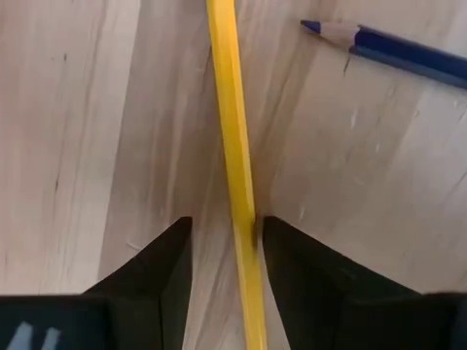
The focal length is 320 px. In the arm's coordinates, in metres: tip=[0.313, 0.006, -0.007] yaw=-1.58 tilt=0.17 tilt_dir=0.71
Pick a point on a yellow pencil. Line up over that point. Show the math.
Yellow pencil: at (233, 166)
Going straight down, the gripper lands at: (233, 229)
Error right in the image ≈ -0.001 m
Error up in the image ≈ 0.022 m
Image right, in the arm's axes = (cos(yaw), sin(yaw)) = (cos(-1.58), sin(-1.58)) = (-0.009, -1.000)
Image up, in the arm's axes = (-sin(yaw), cos(yaw)) = (1.000, -0.009)
Move = error right × image right + error up × image up = -0.001 × (-0.009, -1.000) + 0.022 × (1.000, -0.009) = (0.022, 0.001) m
Target = tip + move = (0.313, 0.006) + (0.022, 0.001) = (0.335, 0.007) m
Length of the move = √(0.022² + 0.001²) = 0.022 m
Already lined up (within 0.02 m)? 0.022 ≥ 0.02, so no
